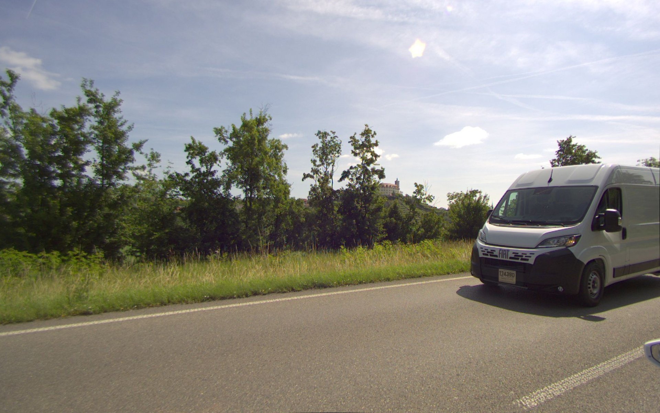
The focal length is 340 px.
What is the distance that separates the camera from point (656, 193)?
7.13m

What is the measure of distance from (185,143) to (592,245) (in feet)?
69.1

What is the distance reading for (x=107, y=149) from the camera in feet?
52.6

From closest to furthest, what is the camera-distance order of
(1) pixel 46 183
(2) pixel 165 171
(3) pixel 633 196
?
(3) pixel 633 196 < (1) pixel 46 183 < (2) pixel 165 171

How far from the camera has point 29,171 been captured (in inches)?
606

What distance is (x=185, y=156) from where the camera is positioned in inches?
819

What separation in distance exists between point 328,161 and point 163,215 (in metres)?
14.9

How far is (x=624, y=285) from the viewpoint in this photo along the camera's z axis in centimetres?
627

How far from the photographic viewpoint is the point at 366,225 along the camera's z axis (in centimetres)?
2551

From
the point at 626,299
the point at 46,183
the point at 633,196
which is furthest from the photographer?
the point at 46,183

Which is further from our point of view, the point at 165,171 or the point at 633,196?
the point at 165,171

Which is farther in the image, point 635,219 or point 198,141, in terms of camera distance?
point 198,141

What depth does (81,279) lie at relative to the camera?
10.4 metres

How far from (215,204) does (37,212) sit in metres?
8.04

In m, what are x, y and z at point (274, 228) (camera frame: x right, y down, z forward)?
(-3.96, 1.29, 23.17)

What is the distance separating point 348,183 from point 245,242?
30.3ft

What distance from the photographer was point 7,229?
14.2 m

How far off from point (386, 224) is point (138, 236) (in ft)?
57.2

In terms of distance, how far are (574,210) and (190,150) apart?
65.7ft

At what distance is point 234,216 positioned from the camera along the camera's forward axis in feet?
64.0

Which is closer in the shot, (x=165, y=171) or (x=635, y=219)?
(x=635, y=219)

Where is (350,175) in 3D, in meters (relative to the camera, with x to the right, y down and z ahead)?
(1.39, -2.49, 25.83)

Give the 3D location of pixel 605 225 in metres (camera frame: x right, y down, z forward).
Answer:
(4.97, 0.30, 6.15)
